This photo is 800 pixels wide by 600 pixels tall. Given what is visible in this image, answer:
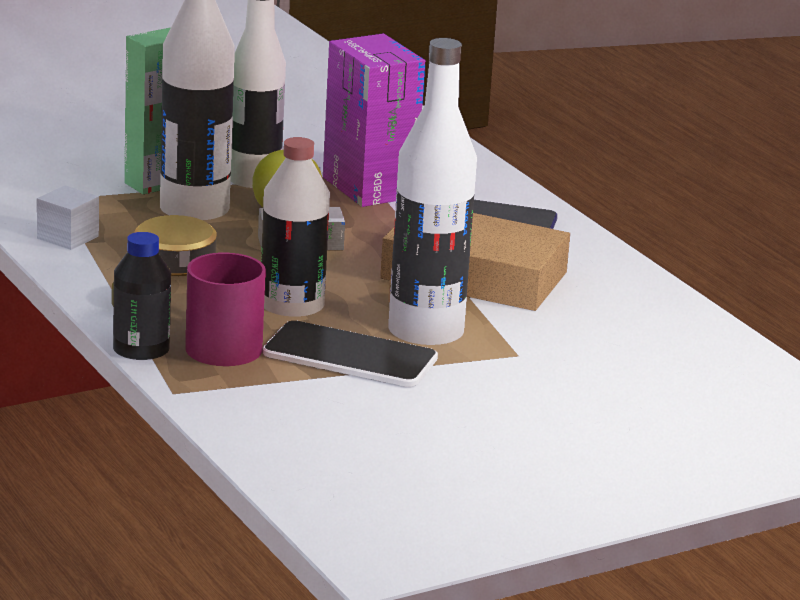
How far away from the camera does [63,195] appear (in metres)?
2.744

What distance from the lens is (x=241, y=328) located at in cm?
249.6

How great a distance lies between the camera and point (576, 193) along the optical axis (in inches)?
191.46

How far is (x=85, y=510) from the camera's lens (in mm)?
3705

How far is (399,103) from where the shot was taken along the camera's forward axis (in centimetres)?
284.6

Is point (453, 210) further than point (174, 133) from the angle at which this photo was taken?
No

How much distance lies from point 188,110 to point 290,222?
0.256m

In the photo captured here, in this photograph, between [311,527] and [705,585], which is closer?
[311,527]

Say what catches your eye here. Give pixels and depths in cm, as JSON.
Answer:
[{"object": "bottle", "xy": [142, 300], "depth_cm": 248.4}]

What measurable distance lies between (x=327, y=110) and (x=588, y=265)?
358mm

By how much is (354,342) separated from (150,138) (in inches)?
17.06

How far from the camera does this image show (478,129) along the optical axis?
512.9 centimetres

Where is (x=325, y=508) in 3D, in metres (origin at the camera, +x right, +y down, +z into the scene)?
(-0.065, 0.181, 2.274)

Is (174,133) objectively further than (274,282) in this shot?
Yes

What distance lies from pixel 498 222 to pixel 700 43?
3012 millimetres

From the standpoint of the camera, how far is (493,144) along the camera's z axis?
16.607 feet

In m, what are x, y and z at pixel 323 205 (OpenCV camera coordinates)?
(-0.076, -0.093, 2.581)

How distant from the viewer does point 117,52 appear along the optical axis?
3.279 m
